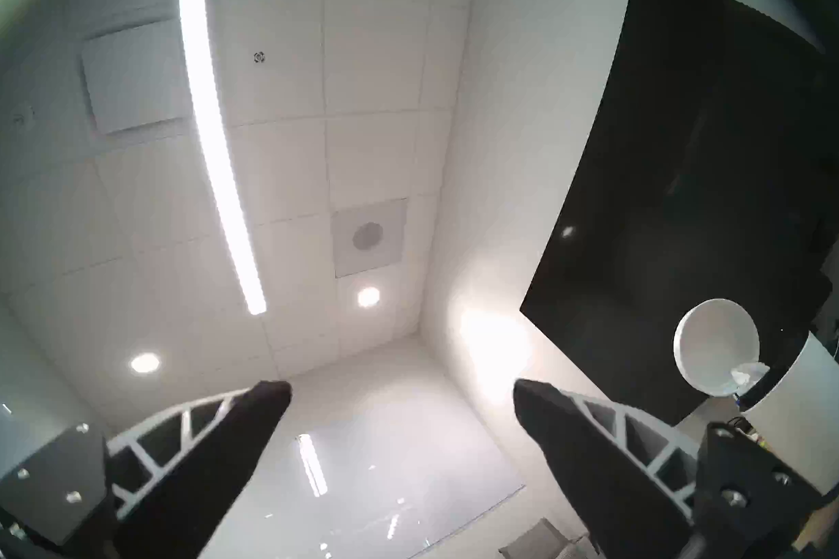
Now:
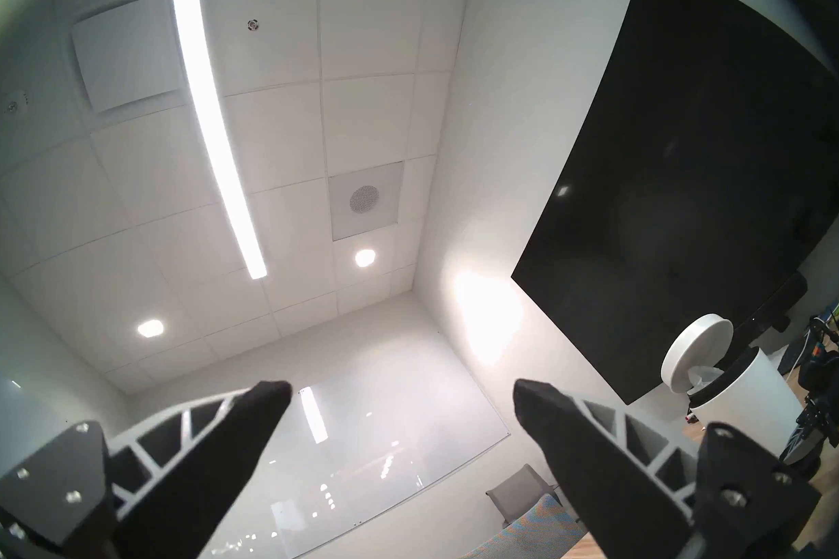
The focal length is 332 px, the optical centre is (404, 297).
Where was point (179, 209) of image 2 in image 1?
[180, 238]
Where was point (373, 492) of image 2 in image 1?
[373, 549]
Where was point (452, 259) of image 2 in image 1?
[458, 297]
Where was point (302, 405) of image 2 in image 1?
[300, 454]
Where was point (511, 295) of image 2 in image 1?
[520, 330]
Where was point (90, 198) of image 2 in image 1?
[91, 221]
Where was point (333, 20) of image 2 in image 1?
[337, 56]
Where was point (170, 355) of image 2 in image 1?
[164, 392]
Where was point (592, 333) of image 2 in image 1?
[610, 365]
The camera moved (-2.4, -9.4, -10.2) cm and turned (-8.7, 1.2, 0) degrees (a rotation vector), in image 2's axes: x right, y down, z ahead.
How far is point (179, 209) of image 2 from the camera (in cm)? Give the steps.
In image 1: (180, 238)
Lens distortion: too large to triangulate
Depth by eye ≈ 183.3 cm
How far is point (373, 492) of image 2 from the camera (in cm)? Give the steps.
In image 1: (373, 549)
Lens distortion: too large to triangulate
Depth by eye ≈ 251.8 cm
